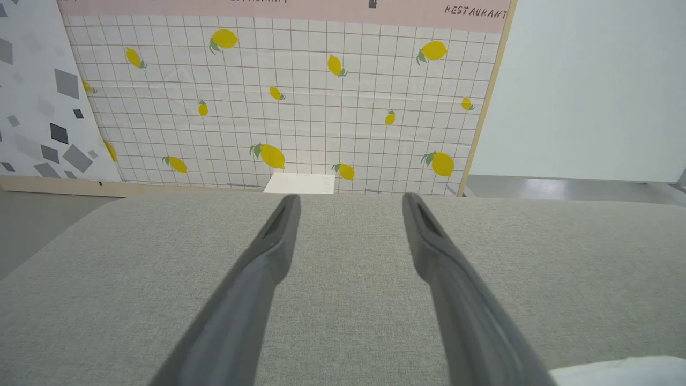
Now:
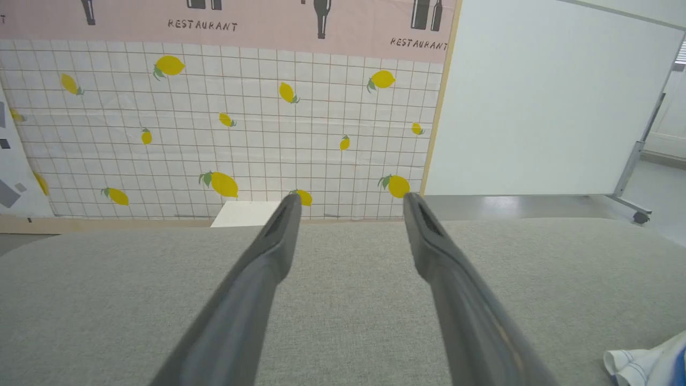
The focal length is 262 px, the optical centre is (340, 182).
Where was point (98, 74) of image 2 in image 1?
[159, 48]
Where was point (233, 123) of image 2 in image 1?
[283, 97]
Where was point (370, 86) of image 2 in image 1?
[419, 57]
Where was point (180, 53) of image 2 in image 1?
[234, 27]
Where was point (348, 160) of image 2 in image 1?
[392, 135]
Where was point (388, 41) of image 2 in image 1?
[443, 9]
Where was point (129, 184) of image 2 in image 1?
[187, 153]
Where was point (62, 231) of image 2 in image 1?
[129, 195]
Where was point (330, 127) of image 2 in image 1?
[376, 101]
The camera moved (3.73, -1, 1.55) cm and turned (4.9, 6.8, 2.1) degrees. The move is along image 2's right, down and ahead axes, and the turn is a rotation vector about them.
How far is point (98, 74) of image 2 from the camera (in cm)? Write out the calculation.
In image 1: (159, 48)
Lens distortion: too large to triangulate
Estimated depth: about 67.5 cm
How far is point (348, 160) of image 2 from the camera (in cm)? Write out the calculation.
In image 1: (392, 135)
Lens distortion: small
Without the rotation = (392, 135) rotated by (-4.9, -6.8, -2.1) degrees = (359, 157)
Parallax in x = 359 - 348 = 11 px
Pixels from centre = 359 - 340 = 19 px
Depth = (focal length * move right - pixels from centre * move ahead) / parallax = (262 * 3.73 - 19 * 1.55) / 11 = (977.26 - 29.45) / 11 = 947.81 / 11 = 86.2 cm
